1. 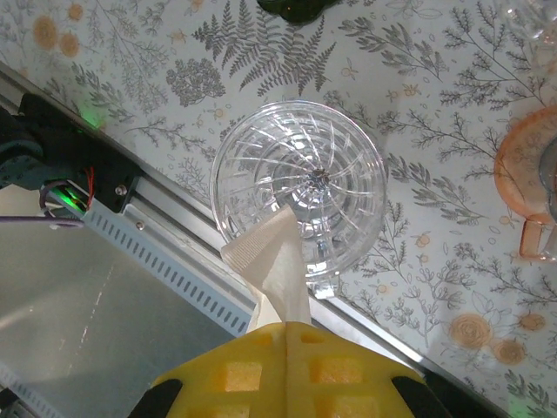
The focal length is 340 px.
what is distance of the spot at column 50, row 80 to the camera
44.1 cm

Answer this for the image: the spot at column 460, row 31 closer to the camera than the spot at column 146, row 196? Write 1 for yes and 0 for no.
1

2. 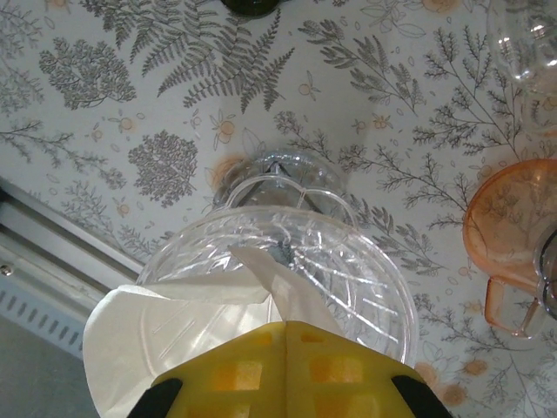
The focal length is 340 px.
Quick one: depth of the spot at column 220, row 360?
7.0 cm

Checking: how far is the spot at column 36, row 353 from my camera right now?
33.9 cm

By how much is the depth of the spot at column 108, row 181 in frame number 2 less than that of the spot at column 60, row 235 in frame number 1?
20.5 cm

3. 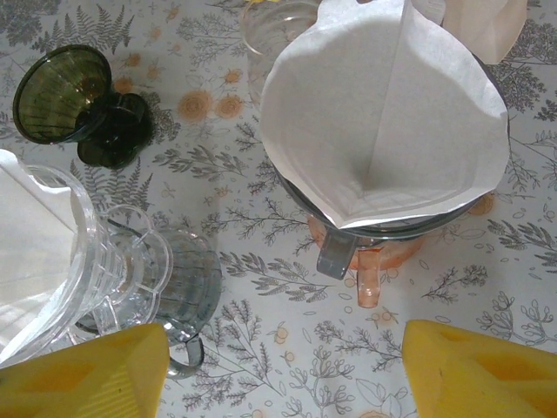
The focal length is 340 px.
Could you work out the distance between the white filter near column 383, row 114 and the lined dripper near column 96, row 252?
16.3 cm

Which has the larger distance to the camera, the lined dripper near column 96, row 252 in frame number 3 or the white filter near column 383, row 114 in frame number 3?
The white filter

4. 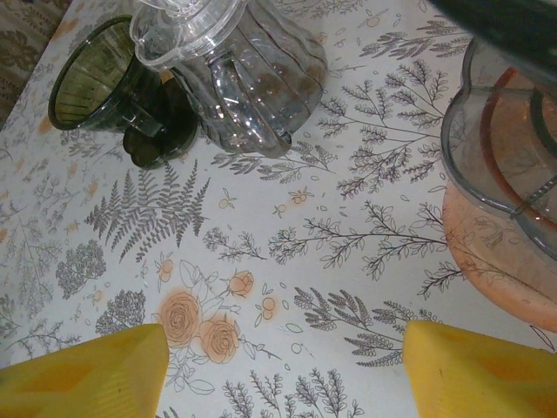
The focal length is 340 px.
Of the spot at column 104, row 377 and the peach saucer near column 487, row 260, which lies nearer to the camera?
The spot at column 104, row 377

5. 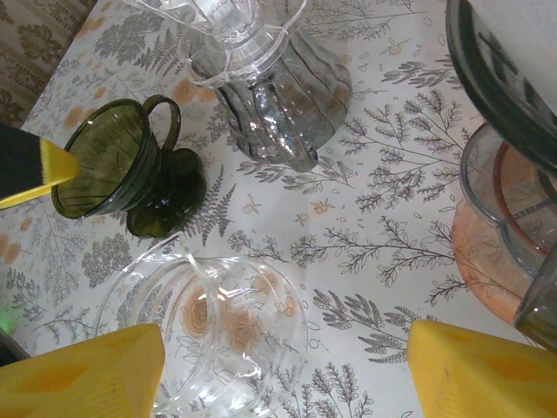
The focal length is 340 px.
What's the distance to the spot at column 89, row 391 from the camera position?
6.0 cm

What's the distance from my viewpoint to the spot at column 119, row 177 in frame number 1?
42.5 cm

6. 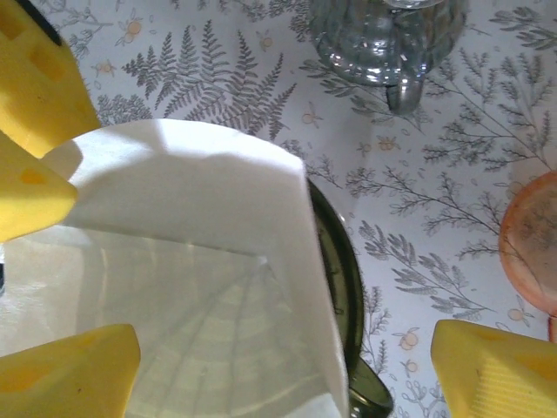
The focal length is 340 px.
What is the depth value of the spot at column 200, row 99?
28.9 cm

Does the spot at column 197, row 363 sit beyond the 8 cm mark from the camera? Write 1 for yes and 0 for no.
1

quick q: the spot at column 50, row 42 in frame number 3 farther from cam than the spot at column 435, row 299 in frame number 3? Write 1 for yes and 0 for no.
1

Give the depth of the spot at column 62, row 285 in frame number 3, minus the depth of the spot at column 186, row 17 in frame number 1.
-22.4 cm

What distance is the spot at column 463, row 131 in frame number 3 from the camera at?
13.6 cm

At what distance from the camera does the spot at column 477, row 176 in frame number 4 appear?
9.5 cm

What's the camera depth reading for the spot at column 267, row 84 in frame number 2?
26.0 cm

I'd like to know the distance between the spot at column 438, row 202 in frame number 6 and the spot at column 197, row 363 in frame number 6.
20.4 cm

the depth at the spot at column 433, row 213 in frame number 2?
28.4 cm

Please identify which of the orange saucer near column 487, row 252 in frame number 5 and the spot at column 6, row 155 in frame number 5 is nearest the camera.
The orange saucer near column 487, row 252 in frame number 5

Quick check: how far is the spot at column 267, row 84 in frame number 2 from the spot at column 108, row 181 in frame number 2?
15.6 cm

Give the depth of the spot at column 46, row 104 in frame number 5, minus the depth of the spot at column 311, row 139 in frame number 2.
27.7 cm

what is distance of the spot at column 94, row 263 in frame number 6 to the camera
11.2 cm

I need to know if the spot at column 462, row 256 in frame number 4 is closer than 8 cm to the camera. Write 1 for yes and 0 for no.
0

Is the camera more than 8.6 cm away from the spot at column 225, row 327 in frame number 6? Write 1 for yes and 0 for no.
1

